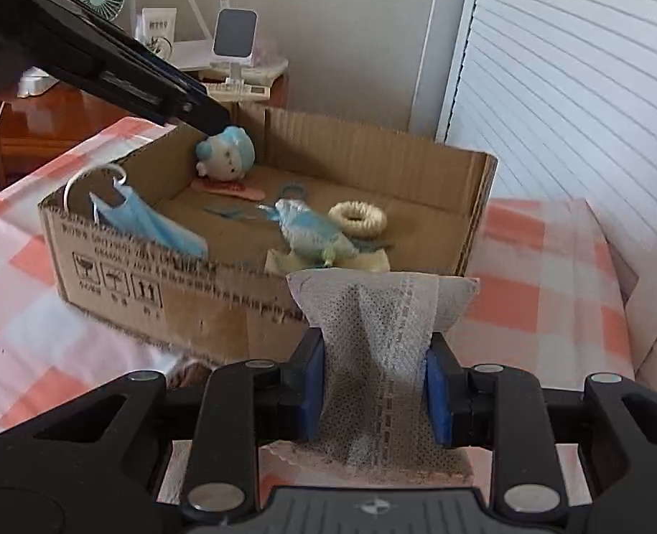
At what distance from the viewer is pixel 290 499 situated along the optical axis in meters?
0.06

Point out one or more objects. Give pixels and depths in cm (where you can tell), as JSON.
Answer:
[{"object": "louvred doors", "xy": [645, 14], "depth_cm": 41.6}, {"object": "grey mesh pouch", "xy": [383, 337]}, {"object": "blue face mask", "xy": [143, 222], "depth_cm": 29.4}, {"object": "blue patterned soft toy", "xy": [311, 237], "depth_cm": 36.0}, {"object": "cardboard box", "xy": [279, 301]}, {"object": "white scrunchie", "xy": [360, 217], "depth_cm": 43.0}]

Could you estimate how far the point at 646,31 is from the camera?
0.42 metres

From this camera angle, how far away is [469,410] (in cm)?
9.2

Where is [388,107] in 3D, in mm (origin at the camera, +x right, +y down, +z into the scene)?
(125, -340, 1101)

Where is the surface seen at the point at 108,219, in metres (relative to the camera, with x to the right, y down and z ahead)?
(-0.128, -0.025, 0.291)

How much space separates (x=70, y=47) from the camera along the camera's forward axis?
0.18 meters

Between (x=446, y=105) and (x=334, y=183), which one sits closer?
(x=334, y=183)

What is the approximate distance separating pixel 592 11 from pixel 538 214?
261mm

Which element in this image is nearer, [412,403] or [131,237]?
[412,403]

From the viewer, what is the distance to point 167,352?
0.32m

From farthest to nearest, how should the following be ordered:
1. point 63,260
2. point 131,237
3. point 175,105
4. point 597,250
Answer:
1. point 597,250
2. point 63,260
3. point 131,237
4. point 175,105

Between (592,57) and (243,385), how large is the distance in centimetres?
59.5

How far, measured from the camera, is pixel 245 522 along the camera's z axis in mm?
56

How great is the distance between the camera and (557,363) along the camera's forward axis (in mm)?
335

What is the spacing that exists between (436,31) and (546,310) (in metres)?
0.79

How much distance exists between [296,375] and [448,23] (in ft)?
3.39

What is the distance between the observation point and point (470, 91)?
3.037ft
